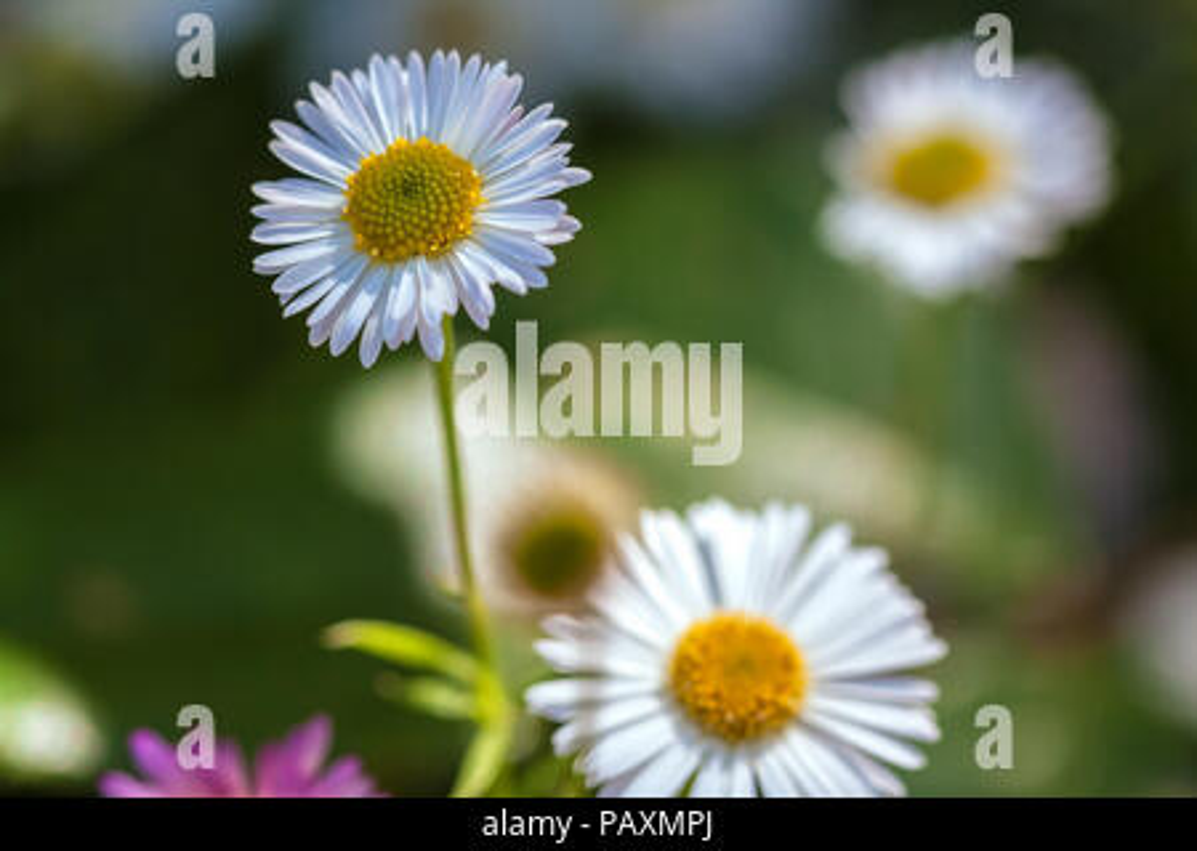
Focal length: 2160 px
the yellow pollen disc seen at (410,200) depth (millimetres) = 115
Euclidean the pink flower seen at (232,772)–the yellow pollen disc seen at (410,200) (millimetres) = 36
the green leaf seen at (402,647) z-depth (millimetres) = 136
depth of point (666,597) (millimetres) = 131
measured depth of point (440,248) (millimetres) = 116
